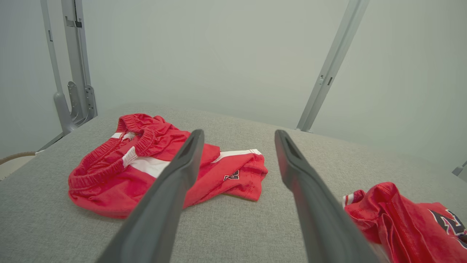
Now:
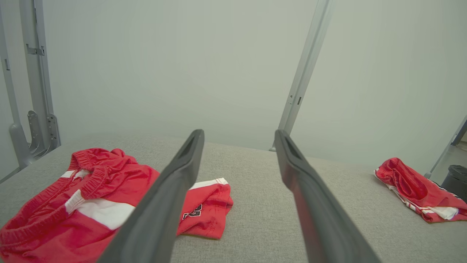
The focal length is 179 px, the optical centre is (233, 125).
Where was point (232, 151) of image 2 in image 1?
[261, 126]
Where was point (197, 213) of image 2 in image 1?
[235, 177]
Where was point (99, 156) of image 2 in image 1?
[143, 121]
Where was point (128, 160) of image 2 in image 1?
[170, 125]
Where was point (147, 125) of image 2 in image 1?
[176, 100]
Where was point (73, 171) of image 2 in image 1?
[121, 133]
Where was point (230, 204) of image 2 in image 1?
[264, 172]
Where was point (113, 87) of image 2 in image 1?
[145, 61]
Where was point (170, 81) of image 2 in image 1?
[200, 56]
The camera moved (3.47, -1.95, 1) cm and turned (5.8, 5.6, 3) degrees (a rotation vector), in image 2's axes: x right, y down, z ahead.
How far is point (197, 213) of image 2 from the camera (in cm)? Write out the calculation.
Same point in image 1: (235, 177)
Lens distortion: small
Without the rotation = (235, 177) rotated by (-5.8, -5.6, -3) degrees = (221, 198)
Shift in x = 221 − 197 = 24 px
Pixels from centre = 221 − 233 = -12 px
Depth = (focal length × move right − pixels from centre × move ahead) ÷ shift = (179 × 3.47 − (-12) × 1) ÷ 24 = (621.13 − (-12)) ÷ 24 = 633.13 ÷ 24 = 26.4 cm
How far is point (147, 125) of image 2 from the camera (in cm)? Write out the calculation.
Same point in image 1: (176, 100)
Lens distortion: small
Without the rotation = (176, 100) rotated by (-5.8, -5.6, -3) degrees = (156, 121)
Shift in x = 156 − 147 = 9 px, too small to triangulate
Estimated depth ≈ 78.6 cm
